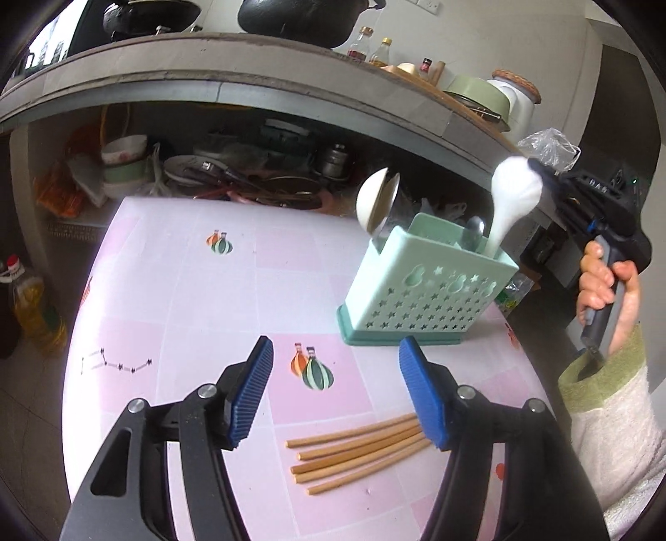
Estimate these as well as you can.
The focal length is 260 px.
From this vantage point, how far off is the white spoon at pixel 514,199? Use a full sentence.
Seen from the camera, the white spoon at pixel 514,199 lies at a depth of 21.6cm.

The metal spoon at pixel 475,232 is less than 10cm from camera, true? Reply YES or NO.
NO

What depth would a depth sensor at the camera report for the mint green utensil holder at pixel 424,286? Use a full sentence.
The range from the camera to the mint green utensil holder at pixel 424,286 is 23.5cm.

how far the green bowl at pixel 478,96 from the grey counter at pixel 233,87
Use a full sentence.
The Euclidean distance from the green bowl at pixel 478,96 to the grey counter at pixel 233,87 measures 56.7cm.

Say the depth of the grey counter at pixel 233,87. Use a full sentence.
From where the picture was taken, the grey counter at pixel 233,87 is about 29.5cm away.

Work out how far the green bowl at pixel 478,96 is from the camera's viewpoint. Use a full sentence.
The z-distance from the camera to the green bowl at pixel 478,96 is 44.2cm.

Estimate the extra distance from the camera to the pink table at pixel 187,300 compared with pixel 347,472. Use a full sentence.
The pink table at pixel 187,300 is farther from the camera than pixel 347,472 by 7.8cm.

